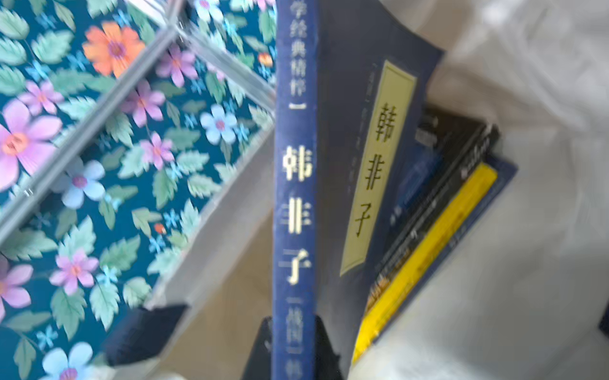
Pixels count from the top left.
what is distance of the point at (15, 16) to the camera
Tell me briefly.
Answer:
It's roughly 54.7 cm from the lens.
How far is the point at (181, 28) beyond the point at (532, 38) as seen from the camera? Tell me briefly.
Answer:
Depth difference is 49.2 cm.
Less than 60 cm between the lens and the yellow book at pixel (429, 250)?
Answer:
yep
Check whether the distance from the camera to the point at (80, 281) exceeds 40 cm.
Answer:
yep
